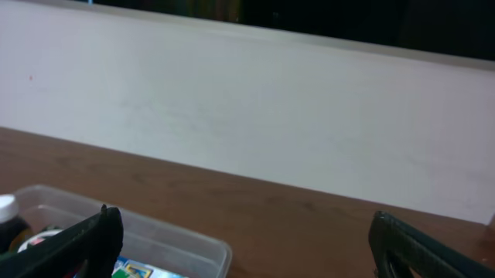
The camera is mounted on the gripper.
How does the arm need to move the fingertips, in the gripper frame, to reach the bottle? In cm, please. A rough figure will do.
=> 29 cm left / 17 cm down / 16 cm forward
